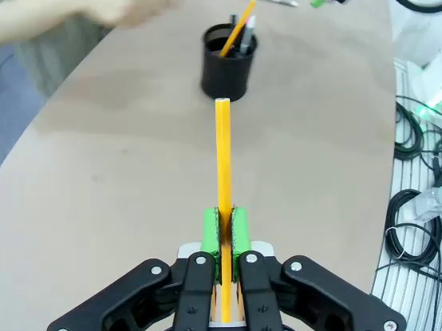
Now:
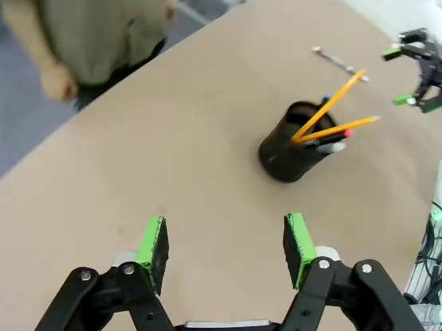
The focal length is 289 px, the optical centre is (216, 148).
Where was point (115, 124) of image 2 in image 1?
[78, 98]
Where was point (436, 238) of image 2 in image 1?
[425, 132]
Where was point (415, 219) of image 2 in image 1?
[380, 106]
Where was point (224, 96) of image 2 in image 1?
[163, 51]
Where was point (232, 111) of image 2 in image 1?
[172, 60]
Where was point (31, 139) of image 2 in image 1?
hidden
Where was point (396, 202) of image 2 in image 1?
[354, 95]
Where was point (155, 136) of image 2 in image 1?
[111, 97]
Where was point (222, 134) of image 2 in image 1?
[167, 79]
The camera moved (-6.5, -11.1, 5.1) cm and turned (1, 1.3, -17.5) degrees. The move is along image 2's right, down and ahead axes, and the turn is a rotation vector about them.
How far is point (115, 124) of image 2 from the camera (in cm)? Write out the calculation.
Same point in image 1: (78, 98)
Lens distortion: too large to triangulate
Depth by eye ≈ 39.6 cm
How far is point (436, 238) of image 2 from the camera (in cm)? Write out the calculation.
Same point in image 1: (425, 132)
Lens distortion: too large to triangulate
Depth by eye ≈ 60.8 cm
